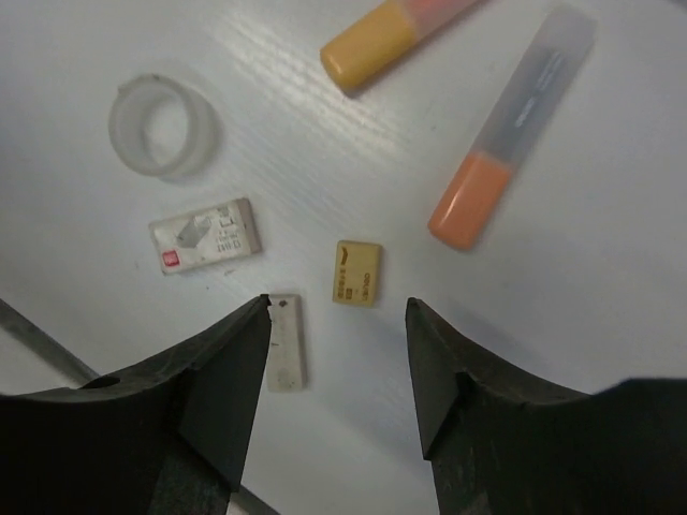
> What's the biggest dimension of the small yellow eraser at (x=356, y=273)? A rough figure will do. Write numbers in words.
Thirty-three millimetres.
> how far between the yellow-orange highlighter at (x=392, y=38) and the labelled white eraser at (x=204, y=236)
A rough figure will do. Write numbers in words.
One hundred thirty-five millimetres.
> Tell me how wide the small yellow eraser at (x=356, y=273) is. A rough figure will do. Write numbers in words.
Twenty-three millimetres.
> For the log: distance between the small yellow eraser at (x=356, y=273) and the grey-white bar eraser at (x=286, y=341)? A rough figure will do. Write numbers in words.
Fifty-six millimetres.
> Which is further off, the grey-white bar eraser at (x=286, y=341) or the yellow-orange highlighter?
The grey-white bar eraser.
